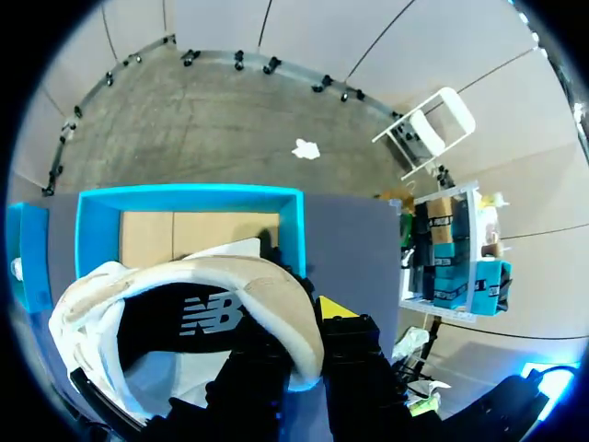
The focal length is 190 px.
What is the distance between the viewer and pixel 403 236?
1.173 m

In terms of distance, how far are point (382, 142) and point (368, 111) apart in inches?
13.61

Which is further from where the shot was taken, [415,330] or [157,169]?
[415,330]

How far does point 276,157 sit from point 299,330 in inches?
49.19

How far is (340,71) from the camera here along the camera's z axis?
49.54 inches

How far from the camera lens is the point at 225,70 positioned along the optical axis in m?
1.156

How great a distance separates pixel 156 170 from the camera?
0.928 meters

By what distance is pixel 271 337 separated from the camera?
0.250 feet

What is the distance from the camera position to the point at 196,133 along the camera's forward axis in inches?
40.83

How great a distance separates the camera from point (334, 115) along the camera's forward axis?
1420mm

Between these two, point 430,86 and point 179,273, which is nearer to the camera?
point 179,273

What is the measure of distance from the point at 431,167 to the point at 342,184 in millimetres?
1280

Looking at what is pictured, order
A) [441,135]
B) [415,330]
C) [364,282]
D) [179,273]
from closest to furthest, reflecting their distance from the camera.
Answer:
[179,273], [364,282], [415,330], [441,135]

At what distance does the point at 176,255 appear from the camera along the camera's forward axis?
0.302 meters

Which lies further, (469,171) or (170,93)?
(469,171)

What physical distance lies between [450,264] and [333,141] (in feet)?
3.948

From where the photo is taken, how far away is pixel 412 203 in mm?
1193

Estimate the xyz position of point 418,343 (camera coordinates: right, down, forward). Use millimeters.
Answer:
(1039, 1093, 1360)

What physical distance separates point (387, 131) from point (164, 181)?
1724mm

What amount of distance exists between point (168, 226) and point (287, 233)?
0.234 meters

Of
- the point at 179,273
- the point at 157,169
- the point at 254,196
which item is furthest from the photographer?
the point at 157,169

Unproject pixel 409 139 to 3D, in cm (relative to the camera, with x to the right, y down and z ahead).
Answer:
(107.2, -91.1, 168.0)

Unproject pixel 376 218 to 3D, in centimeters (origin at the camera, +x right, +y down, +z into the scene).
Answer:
(17.2, -2.0, 46.1)
